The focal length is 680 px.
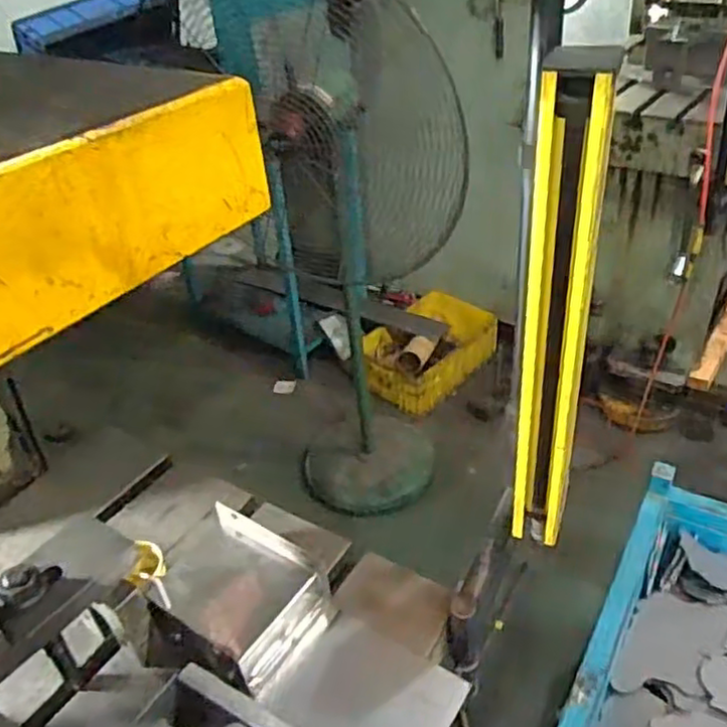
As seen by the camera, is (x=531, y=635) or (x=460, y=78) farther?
(x=460, y=78)

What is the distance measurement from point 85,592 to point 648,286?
2001 mm

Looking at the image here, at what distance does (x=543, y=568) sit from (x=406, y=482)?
1.982 feet

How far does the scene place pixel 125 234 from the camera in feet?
1.104

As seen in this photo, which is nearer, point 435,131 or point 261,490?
point 261,490

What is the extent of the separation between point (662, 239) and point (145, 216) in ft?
6.756

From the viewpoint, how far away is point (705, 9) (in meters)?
1.966

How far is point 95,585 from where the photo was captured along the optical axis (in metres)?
0.662

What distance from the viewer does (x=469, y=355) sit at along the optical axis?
8.238 ft

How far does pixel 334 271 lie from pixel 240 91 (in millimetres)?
2327

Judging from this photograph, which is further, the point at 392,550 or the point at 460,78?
the point at 460,78

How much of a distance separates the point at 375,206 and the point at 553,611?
5.579 ft

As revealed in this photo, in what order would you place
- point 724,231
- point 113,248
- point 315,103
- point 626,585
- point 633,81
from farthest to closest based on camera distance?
point 633,81 > point 724,231 > point 315,103 > point 626,585 > point 113,248

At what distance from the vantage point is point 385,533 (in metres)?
1.889

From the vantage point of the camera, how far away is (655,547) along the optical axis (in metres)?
1.299

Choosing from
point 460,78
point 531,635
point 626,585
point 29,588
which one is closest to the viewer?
point 29,588

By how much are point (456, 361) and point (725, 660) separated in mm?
1499

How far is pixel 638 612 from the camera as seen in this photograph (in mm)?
1223

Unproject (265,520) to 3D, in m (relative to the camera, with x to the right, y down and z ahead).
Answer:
(-0.123, 0.197, 0.871)

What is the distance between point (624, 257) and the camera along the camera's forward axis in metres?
2.193

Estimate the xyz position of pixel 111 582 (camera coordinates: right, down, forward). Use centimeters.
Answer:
(-24.3, 21.1, 67.8)

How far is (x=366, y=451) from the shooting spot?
226.0cm

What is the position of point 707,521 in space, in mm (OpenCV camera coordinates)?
(683, 313, 1318)
